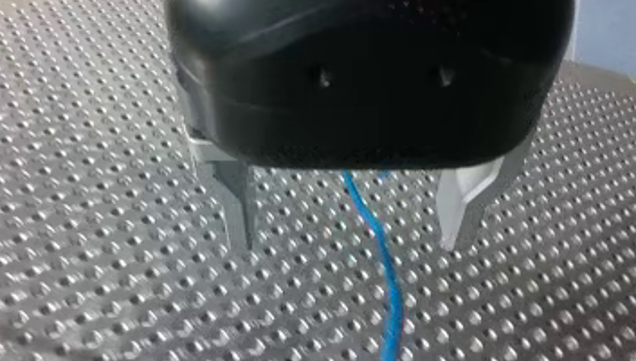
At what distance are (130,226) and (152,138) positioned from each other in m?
0.093

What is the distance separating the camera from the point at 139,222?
34.2cm

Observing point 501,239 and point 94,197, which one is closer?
point 94,197

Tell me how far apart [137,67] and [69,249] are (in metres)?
0.221

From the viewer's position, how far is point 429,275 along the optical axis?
35.1 centimetres

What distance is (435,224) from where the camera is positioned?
39.0cm

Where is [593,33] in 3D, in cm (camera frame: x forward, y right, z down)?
(70.2, 34.3, -18.3)

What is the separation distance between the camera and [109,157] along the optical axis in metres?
0.387

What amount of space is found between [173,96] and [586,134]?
38.3cm

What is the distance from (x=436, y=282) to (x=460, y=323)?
0.033m

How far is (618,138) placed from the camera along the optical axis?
53.8cm

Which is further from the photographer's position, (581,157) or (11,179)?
(581,157)

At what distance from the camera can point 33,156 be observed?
373 mm

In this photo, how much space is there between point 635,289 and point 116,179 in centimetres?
36.1

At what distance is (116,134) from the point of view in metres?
0.407

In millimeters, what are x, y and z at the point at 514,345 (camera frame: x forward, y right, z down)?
(319, 115, 96)

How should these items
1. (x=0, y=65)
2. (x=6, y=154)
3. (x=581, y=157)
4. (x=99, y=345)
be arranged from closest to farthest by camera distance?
(x=99, y=345) → (x=6, y=154) → (x=0, y=65) → (x=581, y=157)

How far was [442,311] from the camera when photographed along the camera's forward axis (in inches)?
13.19

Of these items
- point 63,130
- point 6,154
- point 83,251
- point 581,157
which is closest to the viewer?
point 83,251

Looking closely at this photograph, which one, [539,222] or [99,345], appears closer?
[99,345]

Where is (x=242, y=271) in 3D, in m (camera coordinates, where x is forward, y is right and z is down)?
(0.326, -0.046, 0.055)

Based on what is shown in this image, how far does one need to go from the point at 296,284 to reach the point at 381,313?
0.053 m

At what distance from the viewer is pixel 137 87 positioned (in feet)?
1.510
